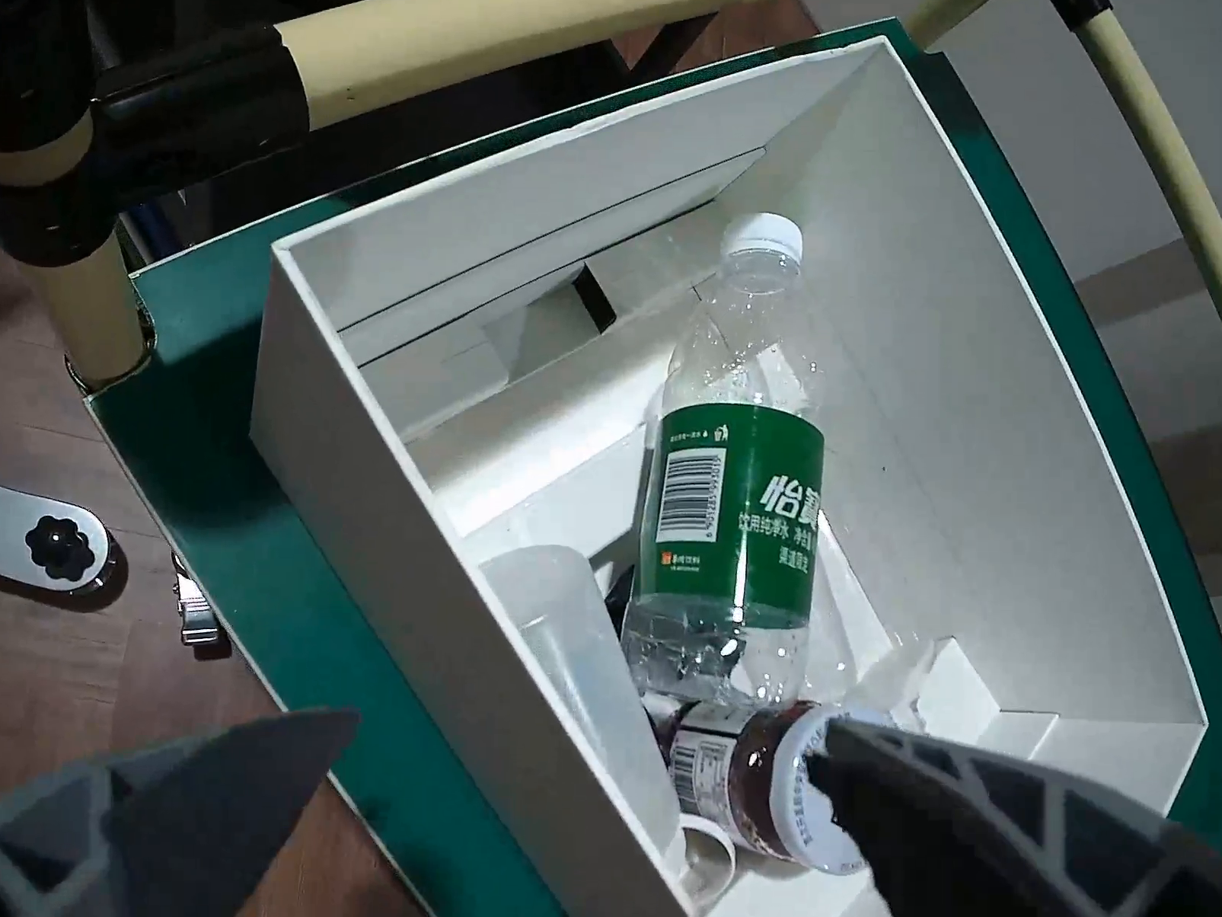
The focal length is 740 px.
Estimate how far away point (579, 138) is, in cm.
17.3
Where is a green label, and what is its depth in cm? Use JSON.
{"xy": [738, 471], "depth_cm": 23.8}
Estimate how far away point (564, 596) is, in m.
0.22
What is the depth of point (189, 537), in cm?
25.1
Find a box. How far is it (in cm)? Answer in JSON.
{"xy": [447, 402], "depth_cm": 25.2}
